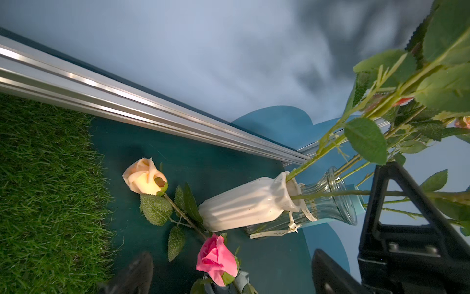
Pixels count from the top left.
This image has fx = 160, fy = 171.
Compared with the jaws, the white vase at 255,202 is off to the right.
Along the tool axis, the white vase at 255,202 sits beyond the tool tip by 4 in.
